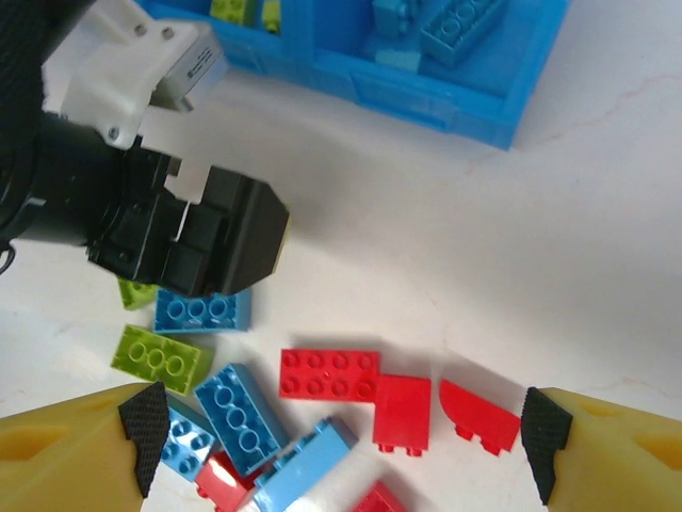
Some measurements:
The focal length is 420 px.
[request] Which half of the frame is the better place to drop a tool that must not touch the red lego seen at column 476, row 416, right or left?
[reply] Left
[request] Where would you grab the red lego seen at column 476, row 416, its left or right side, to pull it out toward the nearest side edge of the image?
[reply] Right
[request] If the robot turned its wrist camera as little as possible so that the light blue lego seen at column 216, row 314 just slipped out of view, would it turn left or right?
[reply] Right
